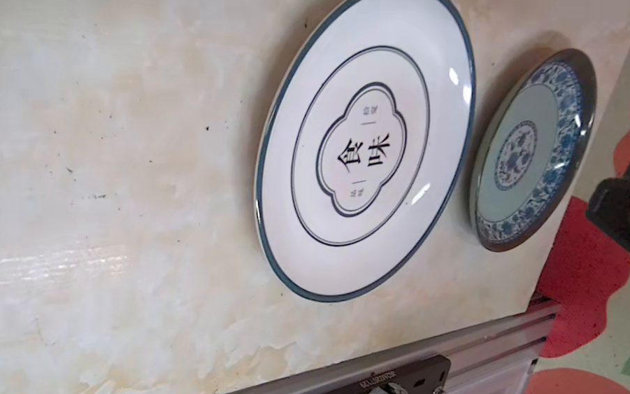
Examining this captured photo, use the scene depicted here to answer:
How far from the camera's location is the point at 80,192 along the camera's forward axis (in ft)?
0.664

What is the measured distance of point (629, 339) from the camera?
610mm

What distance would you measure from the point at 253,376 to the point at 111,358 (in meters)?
0.116

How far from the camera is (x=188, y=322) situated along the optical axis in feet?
0.886

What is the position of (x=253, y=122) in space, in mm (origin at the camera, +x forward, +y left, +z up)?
(267, 36, 38)

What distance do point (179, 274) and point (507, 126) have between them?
29.2 cm

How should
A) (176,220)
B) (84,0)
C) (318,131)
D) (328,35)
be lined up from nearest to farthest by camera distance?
(84,0), (176,220), (328,35), (318,131)

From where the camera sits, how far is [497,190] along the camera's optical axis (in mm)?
462

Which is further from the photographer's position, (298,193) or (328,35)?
(298,193)

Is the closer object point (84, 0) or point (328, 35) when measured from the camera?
point (84, 0)

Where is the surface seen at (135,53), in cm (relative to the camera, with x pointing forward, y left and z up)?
(20.7, 8.2, 6.2)

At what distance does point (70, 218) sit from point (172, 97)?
2.94 inches

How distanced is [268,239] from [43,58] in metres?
0.151

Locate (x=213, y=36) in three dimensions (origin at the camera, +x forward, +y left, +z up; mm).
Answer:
(235, 51, 73)

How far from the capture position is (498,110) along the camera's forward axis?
415 mm

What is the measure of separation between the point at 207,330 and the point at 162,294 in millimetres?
45

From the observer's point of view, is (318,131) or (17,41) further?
(318,131)

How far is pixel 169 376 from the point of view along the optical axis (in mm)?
270

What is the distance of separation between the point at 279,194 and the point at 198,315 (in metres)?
0.084

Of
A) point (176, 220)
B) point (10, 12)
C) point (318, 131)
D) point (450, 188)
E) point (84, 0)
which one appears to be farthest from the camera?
point (450, 188)

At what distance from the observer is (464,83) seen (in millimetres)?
362

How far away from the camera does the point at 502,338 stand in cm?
57.6

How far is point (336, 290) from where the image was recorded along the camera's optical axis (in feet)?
1.102
